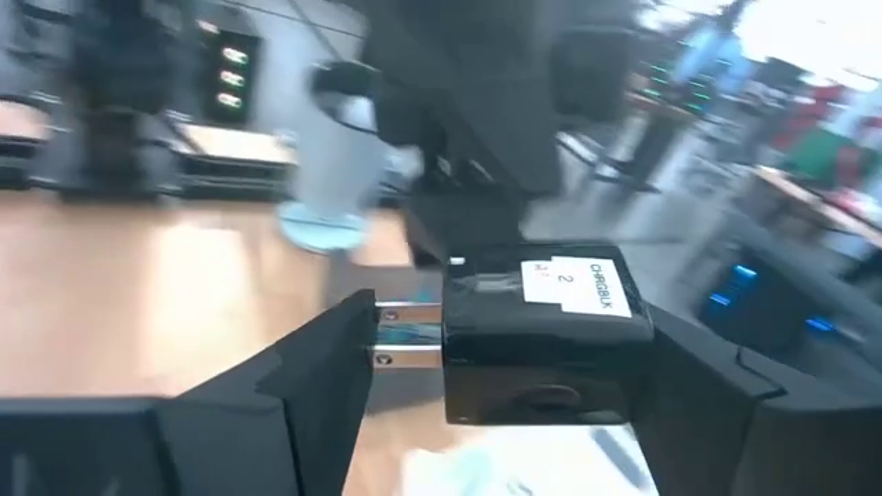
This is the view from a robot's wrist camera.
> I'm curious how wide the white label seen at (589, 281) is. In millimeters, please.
13 mm.
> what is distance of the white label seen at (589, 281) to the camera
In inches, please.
3.5 in.
